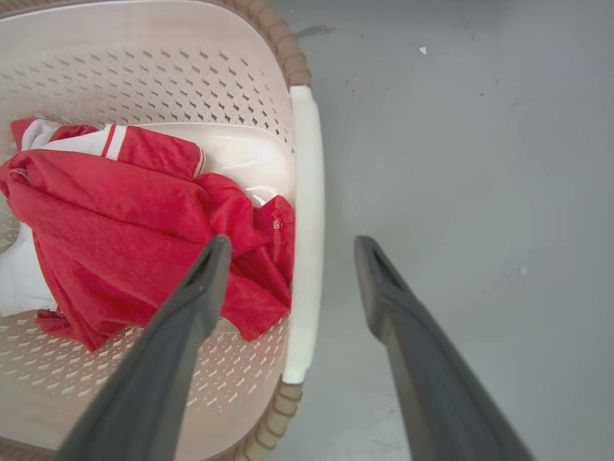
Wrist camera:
Prompt: hey which is further back, pixel (116, 64) or pixel (341, 116)
Response: pixel (341, 116)

Prompt: What distance separates pixel (549, 250) from the camera? Answer in mm.
Response: 287

Prompt: How far from the camera would you say pixel (433, 305) is? Answer in mm.
Response: 296

Prompt: Please tell me the depth of pixel (277, 139) as seen from the camera. Answer in mm.
Response: 277

Prompt: At what distance from the camera does pixel (520, 263) appear? Answer in mm.
Response: 289

Prompt: Give the 3D distance separating pixel (341, 116) and pixel (520, 263). Answer in mm.
Response: 209

Prompt: Pixel (233, 125) — depth? Answer in mm.
Response: 279

Prompt: Determine the distance from pixel (433, 305) to pixel (549, 250). Answer in mm.
Response: 111

